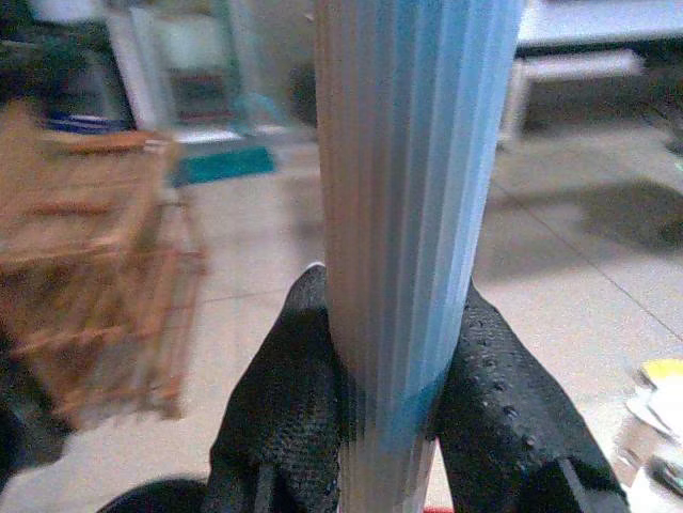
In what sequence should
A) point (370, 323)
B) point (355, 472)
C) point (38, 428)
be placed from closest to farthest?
point (370, 323) < point (355, 472) < point (38, 428)

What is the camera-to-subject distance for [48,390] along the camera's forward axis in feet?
2.860

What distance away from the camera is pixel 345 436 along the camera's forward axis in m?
0.082

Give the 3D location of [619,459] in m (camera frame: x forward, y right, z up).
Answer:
(0.856, 0.546, -0.403)

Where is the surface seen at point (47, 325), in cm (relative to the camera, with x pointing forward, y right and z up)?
(86.1, -58.5, -14.0)

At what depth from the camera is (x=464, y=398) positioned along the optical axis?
0.063 meters

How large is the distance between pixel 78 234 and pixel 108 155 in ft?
1.249

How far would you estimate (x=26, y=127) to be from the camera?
102.1 centimetres

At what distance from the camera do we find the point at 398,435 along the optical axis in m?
0.074

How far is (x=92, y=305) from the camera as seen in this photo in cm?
93.4

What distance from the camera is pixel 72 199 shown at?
88.0cm

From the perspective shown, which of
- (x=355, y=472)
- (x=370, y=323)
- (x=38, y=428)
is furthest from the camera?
(x=38, y=428)

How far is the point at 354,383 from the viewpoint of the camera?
70mm

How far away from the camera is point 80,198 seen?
0.884 m

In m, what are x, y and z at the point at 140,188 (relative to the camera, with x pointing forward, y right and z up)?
(0.911, -0.424, 0.139)

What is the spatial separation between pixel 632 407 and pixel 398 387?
43.85 inches

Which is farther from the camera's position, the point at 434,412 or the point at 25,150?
the point at 25,150

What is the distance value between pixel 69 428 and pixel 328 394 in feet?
3.670

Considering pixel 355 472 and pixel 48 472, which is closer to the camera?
pixel 355 472

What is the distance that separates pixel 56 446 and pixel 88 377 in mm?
156

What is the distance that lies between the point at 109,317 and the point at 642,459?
111.2cm

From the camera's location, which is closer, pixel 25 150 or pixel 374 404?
pixel 374 404

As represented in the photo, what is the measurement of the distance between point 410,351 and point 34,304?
1023mm
